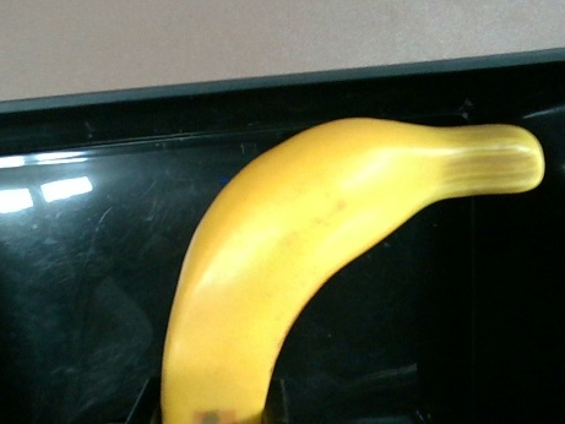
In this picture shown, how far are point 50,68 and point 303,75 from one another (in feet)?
0.496

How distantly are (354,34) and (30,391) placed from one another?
256 millimetres

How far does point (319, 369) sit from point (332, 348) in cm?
1.4

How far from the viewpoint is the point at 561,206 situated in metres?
0.200

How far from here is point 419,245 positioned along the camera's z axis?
0.258 meters

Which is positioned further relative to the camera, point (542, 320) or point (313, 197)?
point (542, 320)

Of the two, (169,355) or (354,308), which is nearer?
(169,355)

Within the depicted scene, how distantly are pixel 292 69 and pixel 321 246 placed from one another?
5.72 inches

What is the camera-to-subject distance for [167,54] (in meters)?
0.236

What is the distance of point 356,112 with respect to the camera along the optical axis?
225 mm

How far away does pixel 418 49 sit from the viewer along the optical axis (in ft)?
0.813

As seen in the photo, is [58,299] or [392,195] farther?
[58,299]

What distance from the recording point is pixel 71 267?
0.241m

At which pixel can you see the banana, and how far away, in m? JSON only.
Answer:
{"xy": [278, 313], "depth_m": 0.123}

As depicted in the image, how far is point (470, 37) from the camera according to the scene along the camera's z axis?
9.84 inches

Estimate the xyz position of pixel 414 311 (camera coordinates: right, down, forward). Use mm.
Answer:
(72, 55, 262)

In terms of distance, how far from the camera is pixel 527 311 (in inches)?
8.79

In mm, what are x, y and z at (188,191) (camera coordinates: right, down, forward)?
(-49, -10, 242)
